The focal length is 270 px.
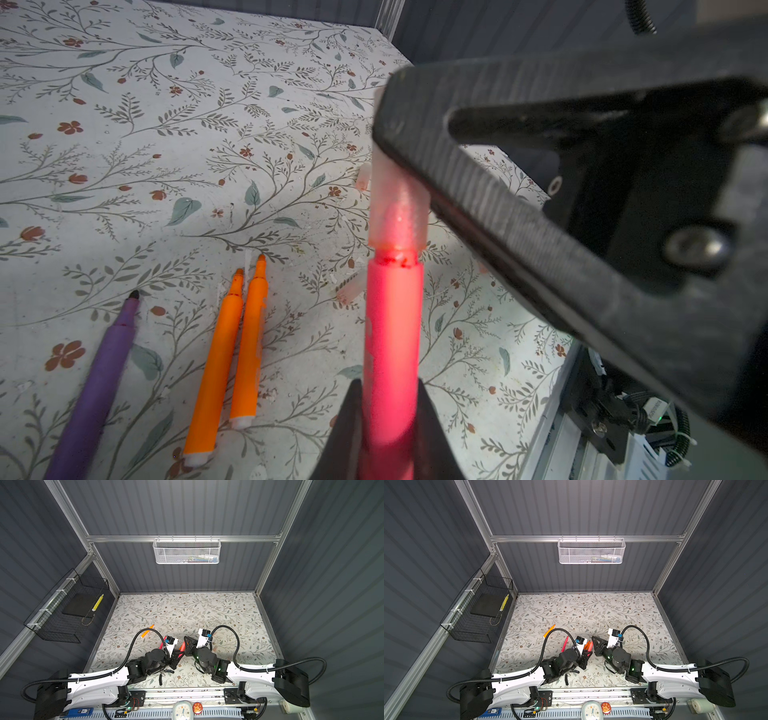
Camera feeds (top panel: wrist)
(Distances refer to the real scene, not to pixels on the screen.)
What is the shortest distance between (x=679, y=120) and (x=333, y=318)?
23.3 cm

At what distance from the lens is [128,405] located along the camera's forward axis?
0.166 m

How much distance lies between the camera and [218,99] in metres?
0.333

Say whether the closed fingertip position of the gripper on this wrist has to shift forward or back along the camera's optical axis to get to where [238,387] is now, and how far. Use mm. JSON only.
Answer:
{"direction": "forward", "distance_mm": 87}

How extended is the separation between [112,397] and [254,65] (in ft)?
1.335

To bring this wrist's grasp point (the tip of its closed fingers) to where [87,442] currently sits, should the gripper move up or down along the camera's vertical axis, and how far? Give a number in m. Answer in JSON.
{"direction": "down", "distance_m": 0.052}

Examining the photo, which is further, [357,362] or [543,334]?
[543,334]

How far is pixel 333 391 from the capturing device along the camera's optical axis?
212 millimetres

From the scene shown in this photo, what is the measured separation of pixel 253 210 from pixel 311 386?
0.539 ft

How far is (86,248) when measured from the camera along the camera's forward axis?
200mm

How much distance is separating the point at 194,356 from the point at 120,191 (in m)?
0.154

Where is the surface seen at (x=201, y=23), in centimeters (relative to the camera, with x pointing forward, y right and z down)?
(40.5, -27.6, -30.5)

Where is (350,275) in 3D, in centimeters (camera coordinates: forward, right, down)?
(27.4, -3.5, 3.4)

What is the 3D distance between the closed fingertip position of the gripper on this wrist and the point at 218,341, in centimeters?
15.4

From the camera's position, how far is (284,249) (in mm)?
262

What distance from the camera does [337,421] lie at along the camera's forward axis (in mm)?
66

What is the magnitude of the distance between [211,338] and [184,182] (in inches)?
5.80

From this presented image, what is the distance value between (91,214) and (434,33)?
0.717 metres

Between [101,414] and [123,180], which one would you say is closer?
[101,414]

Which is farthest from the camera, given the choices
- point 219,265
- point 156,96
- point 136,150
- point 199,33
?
point 199,33

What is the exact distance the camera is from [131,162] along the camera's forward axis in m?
0.249

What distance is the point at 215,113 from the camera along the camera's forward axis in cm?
32.0

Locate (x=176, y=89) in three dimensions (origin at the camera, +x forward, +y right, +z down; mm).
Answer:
(318, -246, -165)

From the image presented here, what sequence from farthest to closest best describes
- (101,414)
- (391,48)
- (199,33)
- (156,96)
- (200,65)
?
(391,48)
(199,33)
(200,65)
(156,96)
(101,414)

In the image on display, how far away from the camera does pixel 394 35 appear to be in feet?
2.389

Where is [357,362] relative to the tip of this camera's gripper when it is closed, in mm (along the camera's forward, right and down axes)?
(137, -23, 47)

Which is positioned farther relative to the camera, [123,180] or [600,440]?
[600,440]
